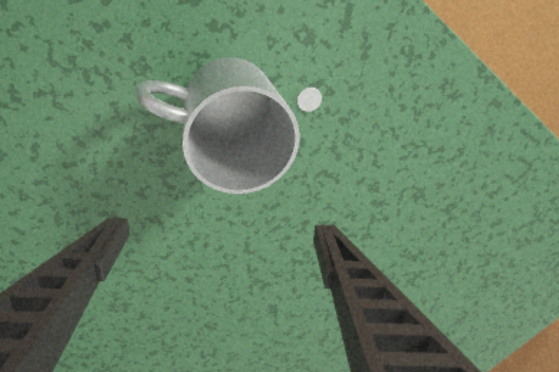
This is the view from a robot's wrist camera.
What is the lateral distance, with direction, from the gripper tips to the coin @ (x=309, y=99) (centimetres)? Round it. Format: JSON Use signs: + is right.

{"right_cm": 6}

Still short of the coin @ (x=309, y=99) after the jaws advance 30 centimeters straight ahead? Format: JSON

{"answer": false}

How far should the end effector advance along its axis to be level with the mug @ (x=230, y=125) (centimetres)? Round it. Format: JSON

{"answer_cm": 20}

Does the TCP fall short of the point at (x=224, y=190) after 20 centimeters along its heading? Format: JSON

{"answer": false}

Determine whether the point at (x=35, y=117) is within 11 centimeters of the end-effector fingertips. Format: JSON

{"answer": false}

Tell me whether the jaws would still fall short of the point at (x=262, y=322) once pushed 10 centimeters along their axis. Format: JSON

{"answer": true}

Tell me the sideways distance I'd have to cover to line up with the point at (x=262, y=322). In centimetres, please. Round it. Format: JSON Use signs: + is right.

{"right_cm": 2}

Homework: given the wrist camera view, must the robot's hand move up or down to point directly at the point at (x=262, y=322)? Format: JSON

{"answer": "down"}

